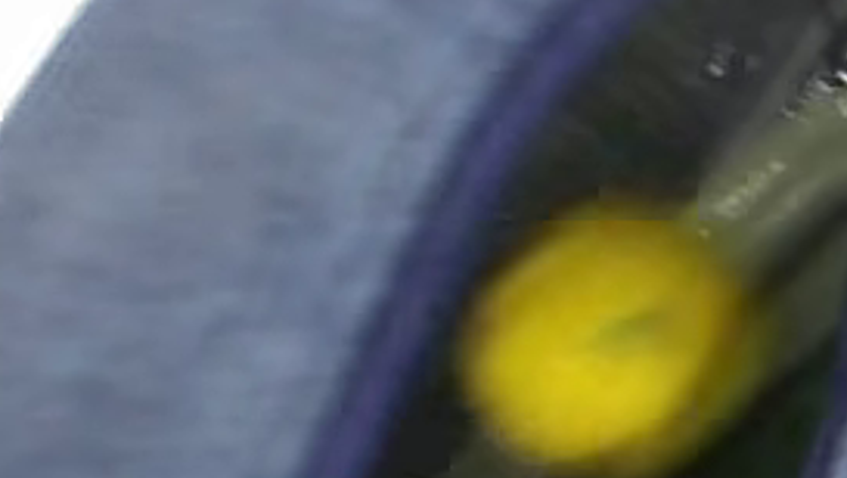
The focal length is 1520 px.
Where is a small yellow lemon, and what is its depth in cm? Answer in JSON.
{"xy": [600, 336], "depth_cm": 15.3}
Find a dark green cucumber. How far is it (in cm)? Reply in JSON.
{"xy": [798, 184], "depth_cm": 15.6}
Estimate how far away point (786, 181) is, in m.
0.157
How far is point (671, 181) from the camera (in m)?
0.161
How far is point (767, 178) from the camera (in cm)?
15.7
